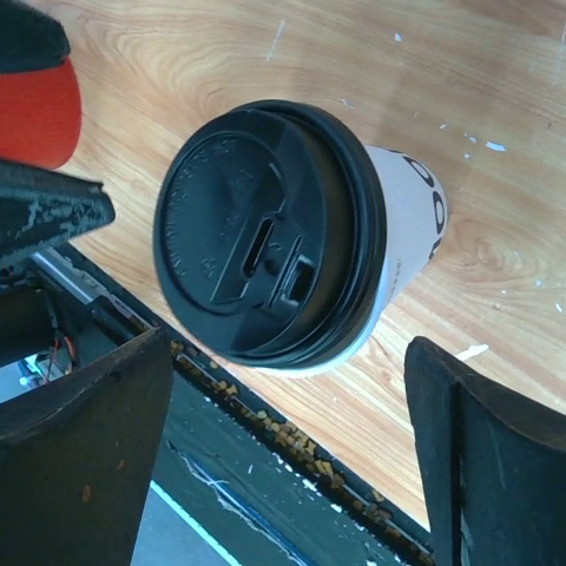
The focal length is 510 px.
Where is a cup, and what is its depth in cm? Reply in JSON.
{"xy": [284, 247], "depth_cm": 15.1}
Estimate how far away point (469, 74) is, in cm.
22.8
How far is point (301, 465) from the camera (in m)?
0.356
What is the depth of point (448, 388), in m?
0.099
